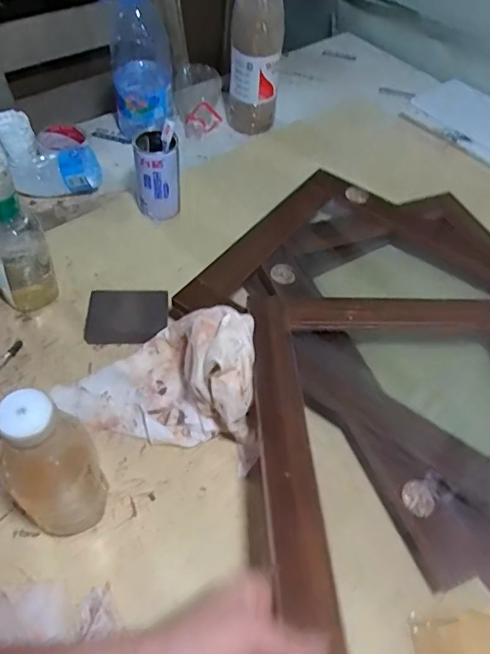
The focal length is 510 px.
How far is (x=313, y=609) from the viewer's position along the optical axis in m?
0.367

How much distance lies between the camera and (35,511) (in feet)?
1.394

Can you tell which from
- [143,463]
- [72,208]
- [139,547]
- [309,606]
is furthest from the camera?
[72,208]

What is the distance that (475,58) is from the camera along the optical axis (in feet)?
3.542

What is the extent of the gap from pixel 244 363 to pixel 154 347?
0.524 feet

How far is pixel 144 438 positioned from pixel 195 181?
446mm

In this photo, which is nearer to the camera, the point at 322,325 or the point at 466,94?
the point at 322,325

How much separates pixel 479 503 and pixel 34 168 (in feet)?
2.491

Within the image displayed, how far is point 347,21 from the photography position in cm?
135.7

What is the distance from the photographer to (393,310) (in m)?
0.627

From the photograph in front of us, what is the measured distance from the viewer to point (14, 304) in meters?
0.653

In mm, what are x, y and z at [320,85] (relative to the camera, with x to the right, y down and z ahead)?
(164, -529, 1119)

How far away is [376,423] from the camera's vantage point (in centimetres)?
53.6

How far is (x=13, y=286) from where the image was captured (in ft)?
2.241

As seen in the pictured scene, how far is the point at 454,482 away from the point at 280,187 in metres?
0.516

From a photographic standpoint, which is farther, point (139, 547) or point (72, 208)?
point (72, 208)

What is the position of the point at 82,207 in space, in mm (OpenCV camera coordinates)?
(-262, -192, 818)

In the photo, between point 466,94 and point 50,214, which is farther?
point 466,94

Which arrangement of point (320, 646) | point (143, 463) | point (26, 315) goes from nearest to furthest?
1. point (320, 646)
2. point (143, 463)
3. point (26, 315)

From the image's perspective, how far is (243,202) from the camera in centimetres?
79.7

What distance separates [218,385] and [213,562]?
0.171 m

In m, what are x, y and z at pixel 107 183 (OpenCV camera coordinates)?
(-0.232, -0.243, 0.857)

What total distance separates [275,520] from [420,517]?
0.566 ft
